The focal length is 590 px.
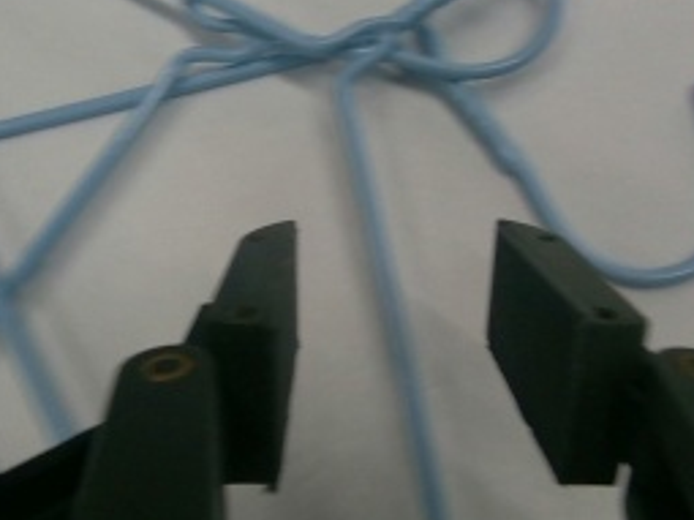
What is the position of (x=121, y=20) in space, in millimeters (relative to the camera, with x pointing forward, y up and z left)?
(176, 73, 68)

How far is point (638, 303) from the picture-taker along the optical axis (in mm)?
142

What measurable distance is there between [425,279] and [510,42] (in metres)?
0.072

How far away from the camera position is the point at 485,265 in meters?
0.147

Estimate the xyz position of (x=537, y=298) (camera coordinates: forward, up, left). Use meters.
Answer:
(0.083, -0.005, -0.027)

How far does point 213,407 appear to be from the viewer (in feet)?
0.209

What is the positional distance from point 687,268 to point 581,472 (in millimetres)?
86

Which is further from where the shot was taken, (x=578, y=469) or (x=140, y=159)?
(x=140, y=159)

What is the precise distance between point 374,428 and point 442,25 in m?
0.112

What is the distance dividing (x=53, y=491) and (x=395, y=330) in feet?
0.304

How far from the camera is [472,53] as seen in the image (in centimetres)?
16.4

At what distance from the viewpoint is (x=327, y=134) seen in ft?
0.527

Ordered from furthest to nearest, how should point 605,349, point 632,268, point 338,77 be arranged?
point 338,77, point 632,268, point 605,349

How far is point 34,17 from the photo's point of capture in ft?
0.587

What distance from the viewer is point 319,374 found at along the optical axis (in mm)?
144

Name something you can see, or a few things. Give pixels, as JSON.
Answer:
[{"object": "blue hanger", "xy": [393, 328]}]

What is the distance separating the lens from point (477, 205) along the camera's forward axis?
0.152 metres

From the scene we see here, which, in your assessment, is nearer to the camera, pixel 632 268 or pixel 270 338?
pixel 270 338
